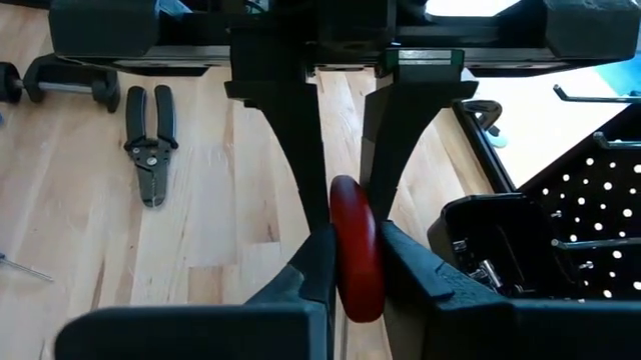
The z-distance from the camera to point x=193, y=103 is 40.2 centimeters.
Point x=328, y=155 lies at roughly 41.8 centimeters from the camera.
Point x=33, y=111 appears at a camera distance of 33.7 centimeters.
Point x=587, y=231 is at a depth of 28.5 centimeters.
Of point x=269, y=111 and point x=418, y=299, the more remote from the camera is point x=269, y=111.
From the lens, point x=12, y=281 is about 25.3 centimeters away.
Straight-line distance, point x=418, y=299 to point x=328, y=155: 35.8 centimeters.
